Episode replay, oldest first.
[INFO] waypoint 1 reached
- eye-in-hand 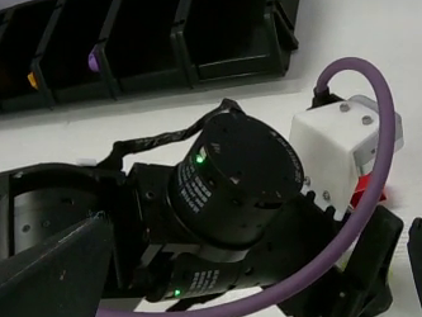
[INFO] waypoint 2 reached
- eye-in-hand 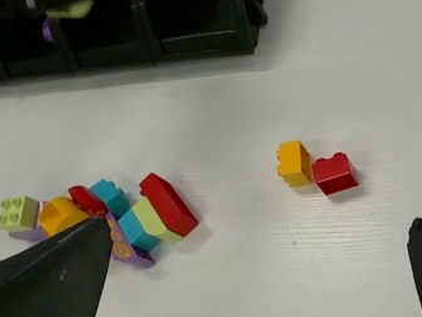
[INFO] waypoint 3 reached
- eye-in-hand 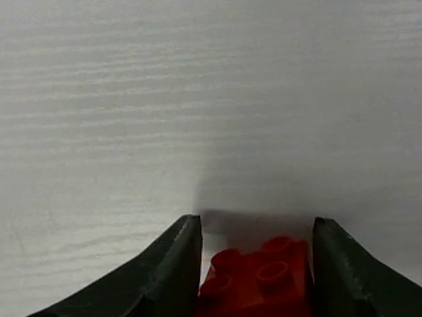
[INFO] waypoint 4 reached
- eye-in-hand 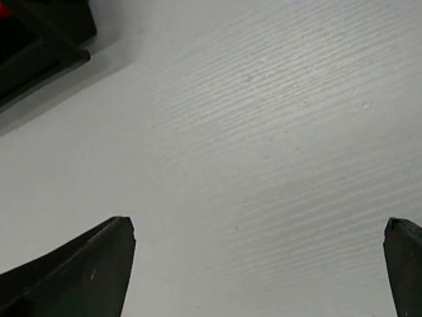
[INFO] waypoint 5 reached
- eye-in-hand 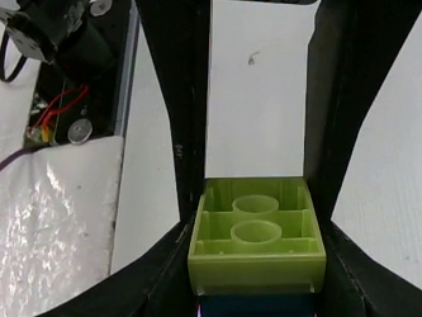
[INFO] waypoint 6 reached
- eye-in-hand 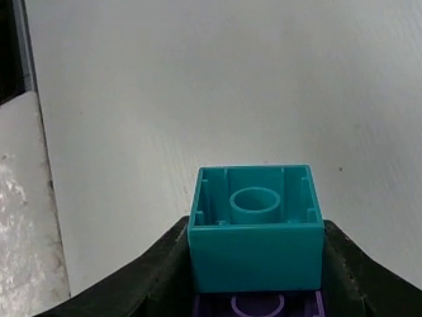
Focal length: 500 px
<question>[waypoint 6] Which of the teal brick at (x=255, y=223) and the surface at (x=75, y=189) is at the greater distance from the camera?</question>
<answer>Comparing the teal brick at (x=255, y=223) with the surface at (x=75, y=189), the object at greater depth is the surface at (x=75, y=189).</answer>
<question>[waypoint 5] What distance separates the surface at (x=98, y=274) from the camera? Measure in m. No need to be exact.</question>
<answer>The estimated depth of the surface at (x=98, y=274) from the camera is 0.47 metres.</answer>
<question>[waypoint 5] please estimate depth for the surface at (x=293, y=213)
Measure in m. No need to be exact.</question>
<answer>The z-distance from the camera to the surface at (x=293, y=213) is 0.13 metres.</answer>
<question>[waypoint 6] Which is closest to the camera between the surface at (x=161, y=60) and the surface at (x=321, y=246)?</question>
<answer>Of the surface at (x=321, y=246) and the surface at (x=161, y=60), the one nearer the lens is the surface at (x=321, y=246).</answer>
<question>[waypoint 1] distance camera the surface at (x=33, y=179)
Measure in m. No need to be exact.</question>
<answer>In camera coordinates, the surface at (x=33, y=179) has a depth of 0.25 metres.</answer>
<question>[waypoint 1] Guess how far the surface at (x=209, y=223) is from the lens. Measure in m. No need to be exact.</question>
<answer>Relative to the camera, the surface at (x=209, y=223) sits at a depth of 0.24 metres.</answer>
